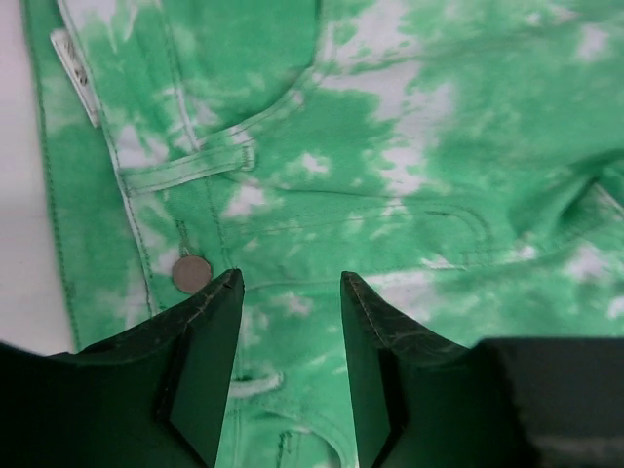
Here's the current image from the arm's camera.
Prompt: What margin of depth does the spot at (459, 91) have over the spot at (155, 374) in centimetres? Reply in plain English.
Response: Depth difference is 11.7 cm.

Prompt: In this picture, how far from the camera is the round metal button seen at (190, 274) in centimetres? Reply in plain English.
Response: Somewhere near 18.3 cm.

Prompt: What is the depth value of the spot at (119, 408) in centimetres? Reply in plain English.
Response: The camera is 5.6 cm from the spot at (119, 408).

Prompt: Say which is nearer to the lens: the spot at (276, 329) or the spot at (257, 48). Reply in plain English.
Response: The spot at (257, 48) is in front.

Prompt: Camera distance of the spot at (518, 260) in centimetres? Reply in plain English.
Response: I'd estimate 21.7 cm.

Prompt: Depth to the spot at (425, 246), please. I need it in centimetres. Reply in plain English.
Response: The camera is 20.3 cm from the spot at (425, 246).

